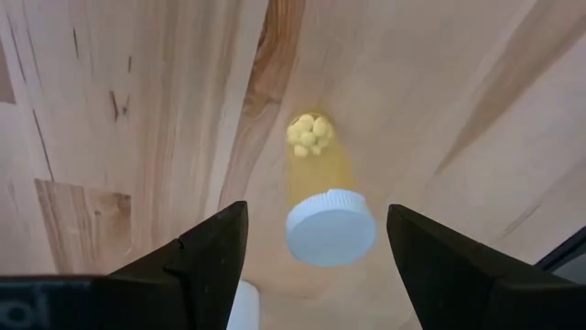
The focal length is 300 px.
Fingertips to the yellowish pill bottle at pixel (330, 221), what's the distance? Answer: The yellowish pill bottle at pixel (330, 221) lies roughly 0.041 m from the fingertips.
